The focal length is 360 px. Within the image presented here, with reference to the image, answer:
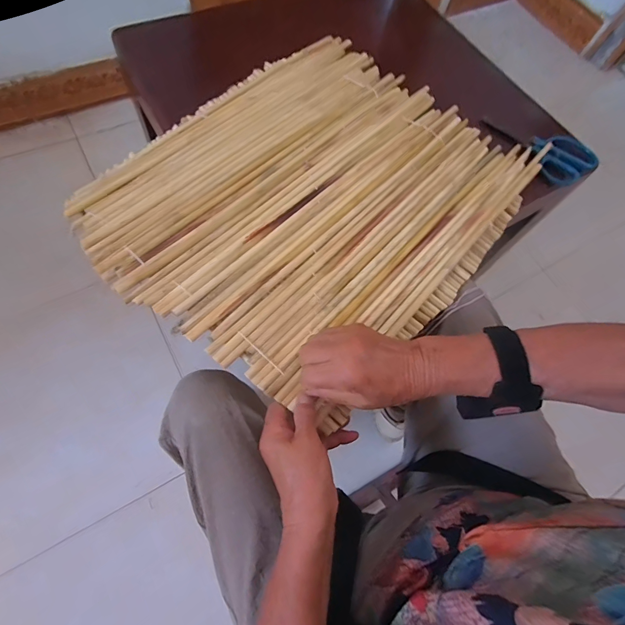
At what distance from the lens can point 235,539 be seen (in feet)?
1.107

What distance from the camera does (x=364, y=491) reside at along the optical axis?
741 millimetres

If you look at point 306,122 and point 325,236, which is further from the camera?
point 306,122

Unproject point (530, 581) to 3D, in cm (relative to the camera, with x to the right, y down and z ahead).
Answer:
(13.2, 16.3, 22.4)

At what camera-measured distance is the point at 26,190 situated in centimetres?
88.2

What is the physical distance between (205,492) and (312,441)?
0.424ft

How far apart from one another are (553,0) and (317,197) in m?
1.490

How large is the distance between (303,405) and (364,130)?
1.282 ft

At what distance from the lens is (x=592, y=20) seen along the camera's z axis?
1.234 meters

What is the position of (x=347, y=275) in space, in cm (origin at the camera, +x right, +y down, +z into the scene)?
(4.1, -4.3, 41.8)

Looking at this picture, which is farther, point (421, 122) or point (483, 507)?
point (421, 122)

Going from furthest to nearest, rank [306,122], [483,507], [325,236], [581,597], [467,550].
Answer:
1. [306,122]
2. [325,236]
3. [483,507]
4. [467,550]
5. [581,597]

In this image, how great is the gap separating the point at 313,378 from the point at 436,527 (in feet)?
0.564

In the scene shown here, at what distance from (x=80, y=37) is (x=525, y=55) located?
4.765 feet

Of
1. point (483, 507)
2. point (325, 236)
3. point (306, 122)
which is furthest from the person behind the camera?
point (306, 122)

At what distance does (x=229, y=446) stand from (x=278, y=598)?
0.134 meters

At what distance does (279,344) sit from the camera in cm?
37.9

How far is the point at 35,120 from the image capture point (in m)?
0.945

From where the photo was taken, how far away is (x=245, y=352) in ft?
1.240

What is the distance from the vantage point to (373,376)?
30.5 cm

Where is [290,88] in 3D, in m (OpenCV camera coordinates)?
(-0.032, -0.326, 0.520)

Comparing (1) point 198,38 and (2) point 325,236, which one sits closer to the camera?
(2) point 325,236

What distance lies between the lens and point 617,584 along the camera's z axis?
0.626ft
